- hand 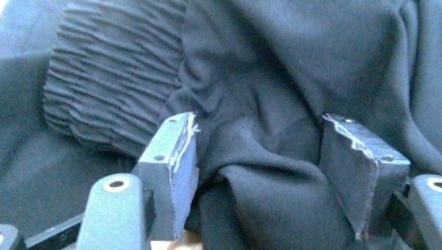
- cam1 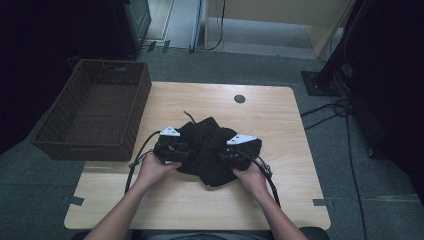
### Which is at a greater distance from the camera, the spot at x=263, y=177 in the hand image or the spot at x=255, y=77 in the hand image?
spot at x=255, y=77 in the hand image

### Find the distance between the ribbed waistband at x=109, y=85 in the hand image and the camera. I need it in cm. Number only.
13.3

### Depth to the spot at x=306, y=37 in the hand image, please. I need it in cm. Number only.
11.4

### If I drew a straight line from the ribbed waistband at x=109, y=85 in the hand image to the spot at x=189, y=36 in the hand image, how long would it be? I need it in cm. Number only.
4.3

